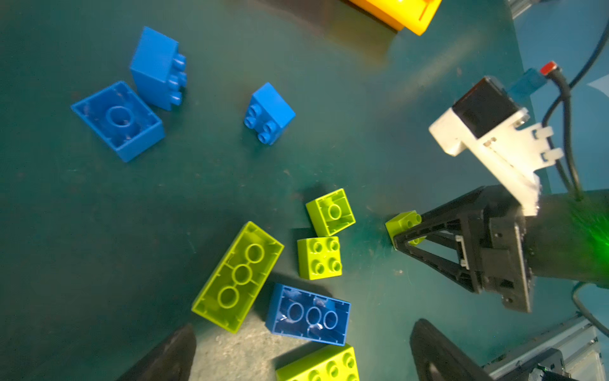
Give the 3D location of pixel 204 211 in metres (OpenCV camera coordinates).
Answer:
(-0.074, 0.004, 0.163)

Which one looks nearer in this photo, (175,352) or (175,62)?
(175,352)

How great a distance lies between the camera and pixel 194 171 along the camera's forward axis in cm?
16.4

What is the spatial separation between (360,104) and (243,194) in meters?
0.174

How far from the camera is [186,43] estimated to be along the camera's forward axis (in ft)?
0.578

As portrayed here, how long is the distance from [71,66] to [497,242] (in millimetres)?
313

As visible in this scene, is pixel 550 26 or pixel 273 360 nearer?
pixel 273 360

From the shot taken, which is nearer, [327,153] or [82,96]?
[82,96]

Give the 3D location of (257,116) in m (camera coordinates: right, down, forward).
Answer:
(-0.035, -0.065, 0.168)

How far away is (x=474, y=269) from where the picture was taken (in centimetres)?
16.7

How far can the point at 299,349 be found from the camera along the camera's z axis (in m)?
0.178

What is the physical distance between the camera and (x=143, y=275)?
0.142 m

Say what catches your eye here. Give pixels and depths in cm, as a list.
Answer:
- loose bricks (316, 257): 17.6 cm

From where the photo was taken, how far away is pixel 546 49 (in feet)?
1.636

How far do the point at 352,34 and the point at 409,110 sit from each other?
116 mm

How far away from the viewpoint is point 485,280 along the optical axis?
165 mm

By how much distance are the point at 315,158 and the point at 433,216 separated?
123mm

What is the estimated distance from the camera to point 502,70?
44.8 cm
